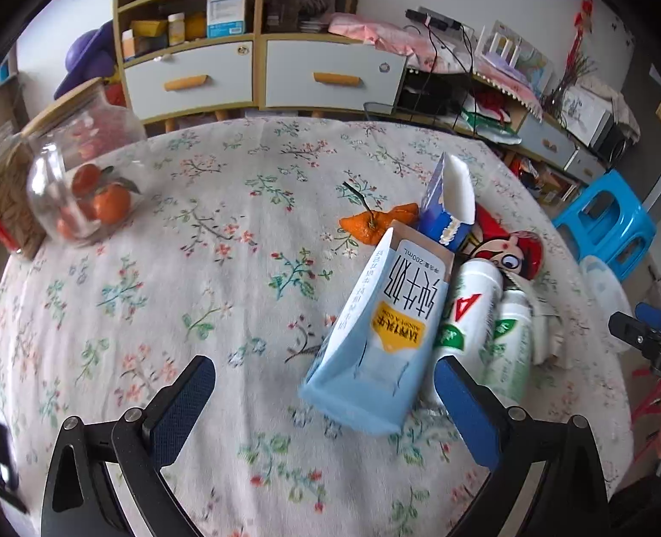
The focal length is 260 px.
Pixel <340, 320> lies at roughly 0.132 m from the camera.
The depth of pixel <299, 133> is 0.294 m.
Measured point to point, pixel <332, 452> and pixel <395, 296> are 0.094 m apart.
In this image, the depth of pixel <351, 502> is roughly 0.101 m.
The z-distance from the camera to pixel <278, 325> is 0.157 m.
